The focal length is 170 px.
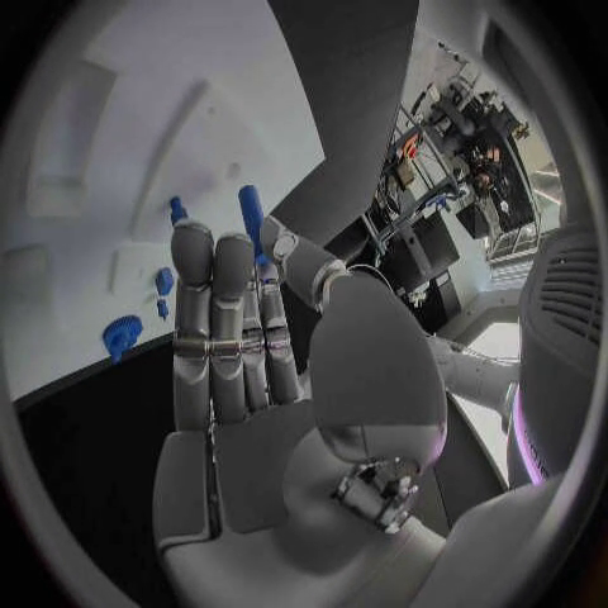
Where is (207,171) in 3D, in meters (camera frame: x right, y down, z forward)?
(-0.072, -0.082, 0.107)

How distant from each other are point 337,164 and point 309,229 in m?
0.172

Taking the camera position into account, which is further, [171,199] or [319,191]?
[319,191]

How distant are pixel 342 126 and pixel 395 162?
3.348 ft

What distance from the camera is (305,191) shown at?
23.9cm

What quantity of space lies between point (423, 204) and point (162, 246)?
1217 millimetres

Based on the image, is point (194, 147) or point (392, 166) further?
point (392, 166)

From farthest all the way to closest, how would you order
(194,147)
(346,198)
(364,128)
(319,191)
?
(346,198) → (319,191) → (364,128) → (194,147)

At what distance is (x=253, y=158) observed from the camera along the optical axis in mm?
129

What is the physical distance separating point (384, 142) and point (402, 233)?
943mm

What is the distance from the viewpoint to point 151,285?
0.155 m

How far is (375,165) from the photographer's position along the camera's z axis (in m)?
0.285

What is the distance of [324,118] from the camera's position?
0.135 meters

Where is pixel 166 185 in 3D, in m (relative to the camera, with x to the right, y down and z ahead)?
(-0.095, -0.067, 0.089)

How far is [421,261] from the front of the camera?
0.937m

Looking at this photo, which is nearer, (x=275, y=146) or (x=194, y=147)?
(x=194, y=147)

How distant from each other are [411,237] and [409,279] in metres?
0.230

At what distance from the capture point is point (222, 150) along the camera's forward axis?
0.101m

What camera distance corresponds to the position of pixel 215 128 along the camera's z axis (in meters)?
0.084

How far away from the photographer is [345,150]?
0.651 feet

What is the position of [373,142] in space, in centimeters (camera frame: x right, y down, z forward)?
(11.9, -20.5, 21.0)

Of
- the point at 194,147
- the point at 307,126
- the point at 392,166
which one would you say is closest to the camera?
the point at 194,147

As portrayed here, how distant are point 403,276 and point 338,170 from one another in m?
1.058
